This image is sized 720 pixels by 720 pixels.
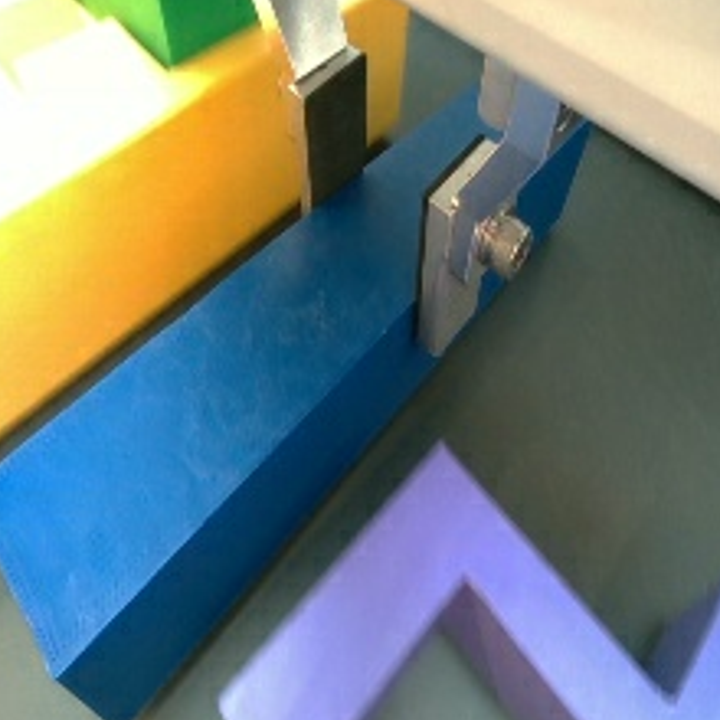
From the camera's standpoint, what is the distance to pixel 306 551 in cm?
14.4

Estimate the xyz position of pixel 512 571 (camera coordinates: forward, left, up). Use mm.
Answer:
(113, -34, -35)

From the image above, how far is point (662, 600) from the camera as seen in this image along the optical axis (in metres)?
0.142

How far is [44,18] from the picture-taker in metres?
0.182

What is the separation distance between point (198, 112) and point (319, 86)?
39mm

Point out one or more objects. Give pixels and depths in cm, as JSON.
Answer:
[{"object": "yellow board", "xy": [112, 184], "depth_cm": 14.3}]

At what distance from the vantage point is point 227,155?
168 mm

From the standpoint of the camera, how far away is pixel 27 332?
5.64 inches

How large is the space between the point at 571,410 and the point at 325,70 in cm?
11.2

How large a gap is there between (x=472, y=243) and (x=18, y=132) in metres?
0.126

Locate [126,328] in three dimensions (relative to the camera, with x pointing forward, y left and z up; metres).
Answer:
(0.169, 0.078, 0.008)

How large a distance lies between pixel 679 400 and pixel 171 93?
7.13 inches

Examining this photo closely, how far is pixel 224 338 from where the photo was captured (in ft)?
0.441

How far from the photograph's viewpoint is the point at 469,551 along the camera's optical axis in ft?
0.377

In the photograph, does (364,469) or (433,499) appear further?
(364,469)

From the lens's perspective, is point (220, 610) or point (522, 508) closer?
point (220, 610)

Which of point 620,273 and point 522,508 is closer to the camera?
point 522,508

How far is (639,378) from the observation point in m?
0.179
